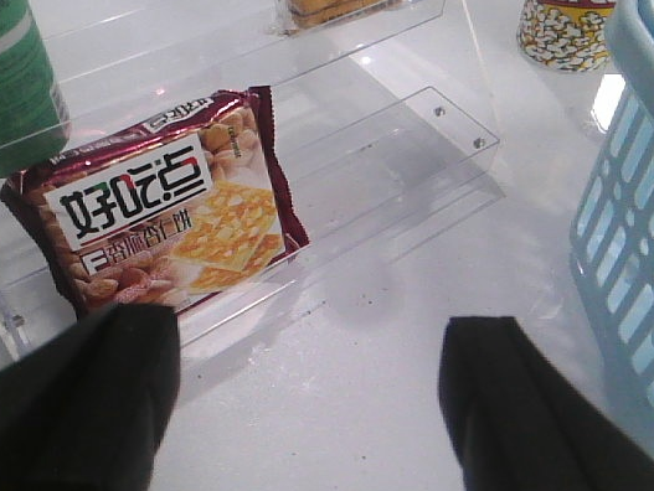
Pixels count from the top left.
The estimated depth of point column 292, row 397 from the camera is 364mm.
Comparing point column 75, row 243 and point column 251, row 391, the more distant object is point column 251, row 391.
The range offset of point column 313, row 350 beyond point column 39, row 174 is 92mm.
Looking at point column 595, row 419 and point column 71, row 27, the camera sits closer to point column 595, row 419.
